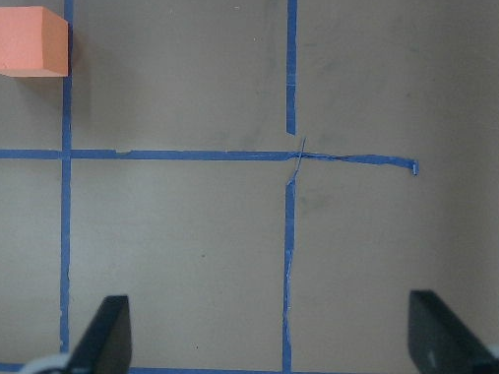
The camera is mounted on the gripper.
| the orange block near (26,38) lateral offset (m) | left: 0.209 |
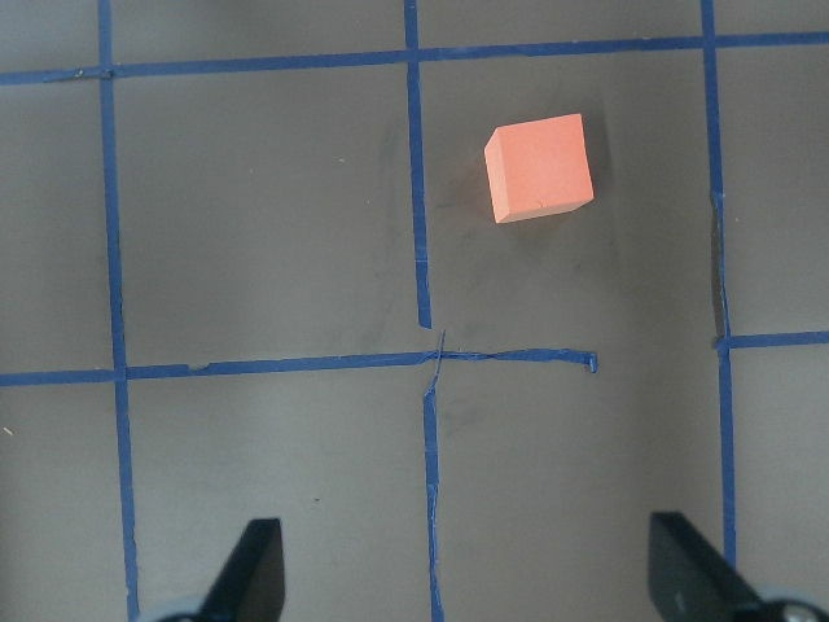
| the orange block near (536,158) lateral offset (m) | right: 0.068 |
